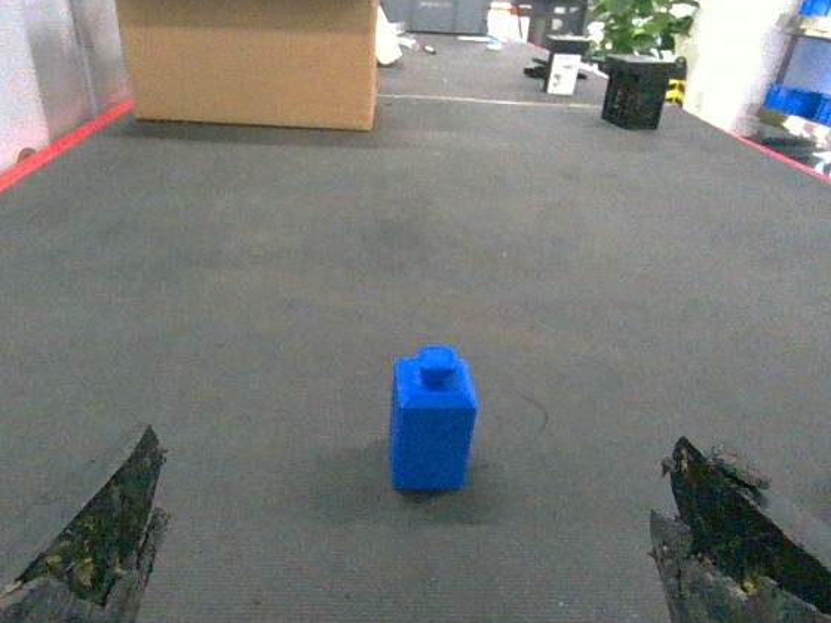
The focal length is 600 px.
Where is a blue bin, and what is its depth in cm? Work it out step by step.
Pixel: (434, 390)
Edges: (391, 418), (475, 418)
Apparent span = 475 - 391 = 84 px
Actual span ≈ 5.0 cm
Distance from the camera = focal length * actual span / apparent span = 600 * 5.0 / 84 = 35.7 cm
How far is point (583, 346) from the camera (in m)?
0.53
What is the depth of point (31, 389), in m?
0.45
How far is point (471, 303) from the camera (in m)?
0.59
